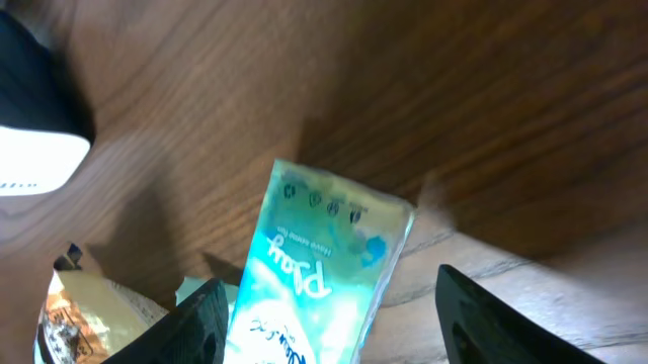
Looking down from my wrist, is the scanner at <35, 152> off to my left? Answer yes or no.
Yes

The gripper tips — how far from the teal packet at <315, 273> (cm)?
1.2

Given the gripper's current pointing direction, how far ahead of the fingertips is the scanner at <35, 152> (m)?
0.121

